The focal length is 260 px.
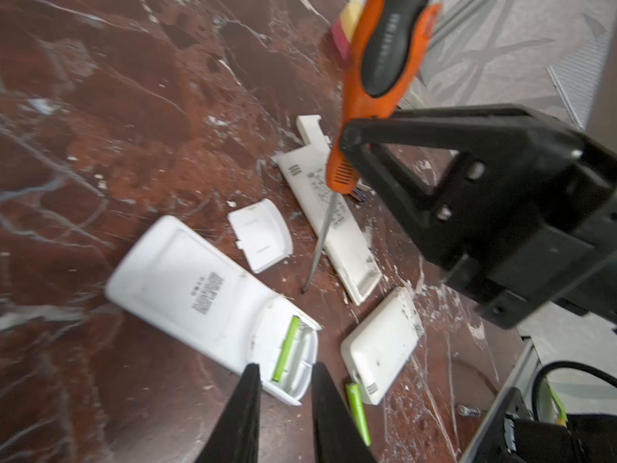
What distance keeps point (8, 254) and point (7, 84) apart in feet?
0.301

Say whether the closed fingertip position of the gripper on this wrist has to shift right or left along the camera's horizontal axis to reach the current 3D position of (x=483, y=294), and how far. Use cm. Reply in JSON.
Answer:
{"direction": "right", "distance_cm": 8.4}

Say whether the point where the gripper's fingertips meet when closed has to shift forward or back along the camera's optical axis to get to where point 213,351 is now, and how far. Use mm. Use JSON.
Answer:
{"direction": "forward", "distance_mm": 54}

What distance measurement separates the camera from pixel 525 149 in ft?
0.326

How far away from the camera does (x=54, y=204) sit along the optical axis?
130mm

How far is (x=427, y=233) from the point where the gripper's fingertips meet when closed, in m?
0.091

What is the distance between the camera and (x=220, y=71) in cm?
23.9

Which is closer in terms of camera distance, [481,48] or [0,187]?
[0,187]

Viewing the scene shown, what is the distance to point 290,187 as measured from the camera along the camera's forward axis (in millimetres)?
251

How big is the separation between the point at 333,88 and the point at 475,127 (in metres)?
0.309

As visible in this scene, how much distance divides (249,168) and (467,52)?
738mm

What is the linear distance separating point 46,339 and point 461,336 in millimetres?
467

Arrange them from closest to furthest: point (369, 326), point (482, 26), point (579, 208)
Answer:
point (579, 208)
point (369, 326)
point (482, 26)

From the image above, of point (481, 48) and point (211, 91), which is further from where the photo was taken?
point (481, 48)

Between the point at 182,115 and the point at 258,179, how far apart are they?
0.077 m

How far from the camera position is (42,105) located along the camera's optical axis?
5.42 inches

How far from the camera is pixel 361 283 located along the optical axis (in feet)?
0.872

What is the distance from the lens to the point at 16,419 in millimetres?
101

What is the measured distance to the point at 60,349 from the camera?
0.116 metres

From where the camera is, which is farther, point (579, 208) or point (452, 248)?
point (452, 248)

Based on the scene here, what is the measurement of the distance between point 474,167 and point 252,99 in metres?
0.215

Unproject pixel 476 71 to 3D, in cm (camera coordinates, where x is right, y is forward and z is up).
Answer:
(40.9, 67.4, 36.7)

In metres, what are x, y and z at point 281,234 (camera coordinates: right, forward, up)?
(-0.024, 0.226, -0.003)

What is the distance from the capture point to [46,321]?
115 mm

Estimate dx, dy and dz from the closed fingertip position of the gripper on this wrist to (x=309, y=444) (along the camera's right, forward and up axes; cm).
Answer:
(0.9, 9.7, -9.5)

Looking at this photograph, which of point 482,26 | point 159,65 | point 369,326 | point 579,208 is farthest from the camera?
point 482,26

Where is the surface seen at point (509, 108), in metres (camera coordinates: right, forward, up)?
(0.095, 0.132, 0.055)
